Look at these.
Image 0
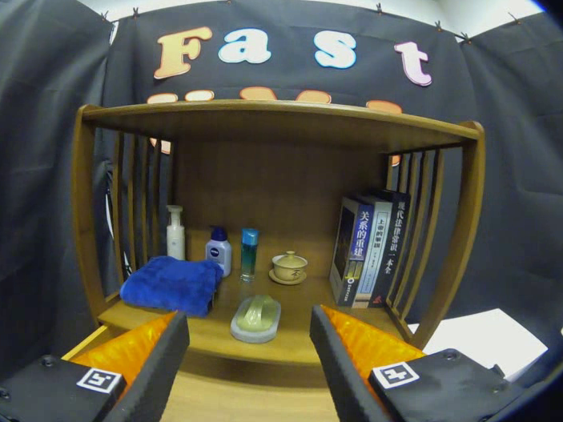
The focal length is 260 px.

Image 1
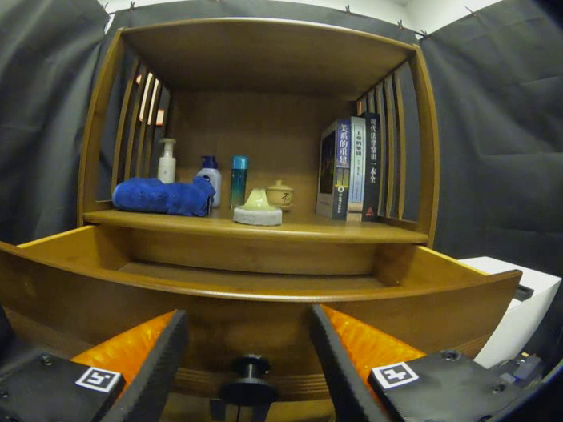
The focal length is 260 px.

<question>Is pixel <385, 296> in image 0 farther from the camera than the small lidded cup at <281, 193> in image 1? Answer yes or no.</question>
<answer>no</answer>
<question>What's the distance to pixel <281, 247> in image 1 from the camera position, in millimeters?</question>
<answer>491 mm</answer>
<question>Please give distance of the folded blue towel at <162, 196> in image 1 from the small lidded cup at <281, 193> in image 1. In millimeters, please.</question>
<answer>304 mm</answer>
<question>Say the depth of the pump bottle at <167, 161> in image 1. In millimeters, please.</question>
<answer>607 mm</answer>
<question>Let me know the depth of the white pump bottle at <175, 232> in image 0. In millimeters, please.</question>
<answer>612 mm</answer>
